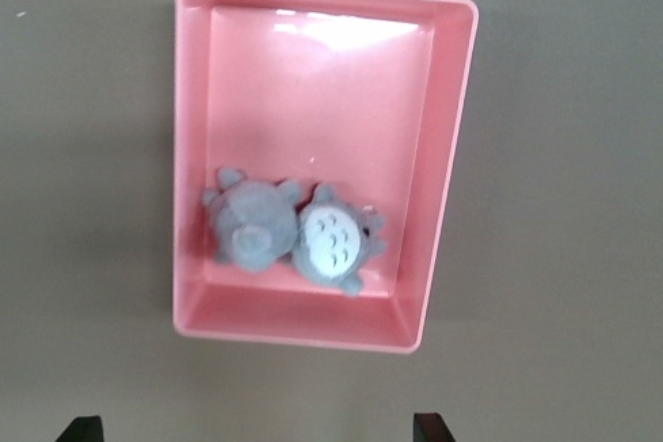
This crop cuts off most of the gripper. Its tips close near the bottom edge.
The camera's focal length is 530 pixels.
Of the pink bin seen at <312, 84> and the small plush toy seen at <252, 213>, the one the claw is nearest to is the small plush toy.
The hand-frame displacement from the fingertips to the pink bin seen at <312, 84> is 0.034 m right, 0.165 m up and 0.385 m forward.
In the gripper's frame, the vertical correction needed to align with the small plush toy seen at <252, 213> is 0.038 m up.
